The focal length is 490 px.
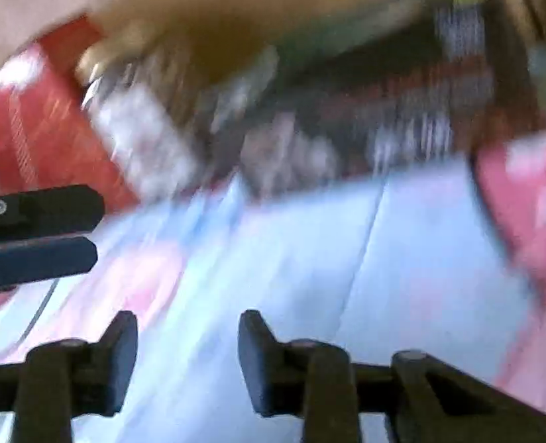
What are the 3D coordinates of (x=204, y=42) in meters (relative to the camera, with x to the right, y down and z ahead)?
(-0.066, -0.181, 0.472)

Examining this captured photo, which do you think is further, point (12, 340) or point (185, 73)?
point (185, 73)

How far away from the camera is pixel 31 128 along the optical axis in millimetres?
432

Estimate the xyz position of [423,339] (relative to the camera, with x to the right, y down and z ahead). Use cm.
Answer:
(5.5, 4.2, 16.7)

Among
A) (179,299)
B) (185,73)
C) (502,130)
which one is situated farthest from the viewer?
(185,73)

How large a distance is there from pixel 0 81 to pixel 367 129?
353mm

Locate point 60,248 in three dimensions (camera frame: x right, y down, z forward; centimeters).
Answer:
(-7.2, 1.0, 15.8)

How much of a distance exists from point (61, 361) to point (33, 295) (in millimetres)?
358

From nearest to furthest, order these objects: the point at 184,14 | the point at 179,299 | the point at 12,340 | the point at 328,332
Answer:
the point at 328,332, the point at 179,299, the point at 12,340, the point at 184,14

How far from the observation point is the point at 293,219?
289mm

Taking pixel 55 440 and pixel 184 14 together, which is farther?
pixel 184 14

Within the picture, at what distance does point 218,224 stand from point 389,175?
0.419 ft

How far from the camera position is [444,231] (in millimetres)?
210

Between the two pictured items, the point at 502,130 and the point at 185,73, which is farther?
the point at 185,73

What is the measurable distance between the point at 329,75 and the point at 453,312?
13.7 cm

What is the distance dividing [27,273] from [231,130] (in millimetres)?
170

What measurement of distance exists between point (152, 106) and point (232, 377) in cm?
24.6

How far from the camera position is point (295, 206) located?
0.989ft

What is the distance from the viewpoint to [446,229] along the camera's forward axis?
0.691 ft

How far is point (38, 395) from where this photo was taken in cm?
6.9

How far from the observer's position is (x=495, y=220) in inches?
7.75

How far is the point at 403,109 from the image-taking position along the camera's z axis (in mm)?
240

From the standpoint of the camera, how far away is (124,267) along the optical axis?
0.351 metres
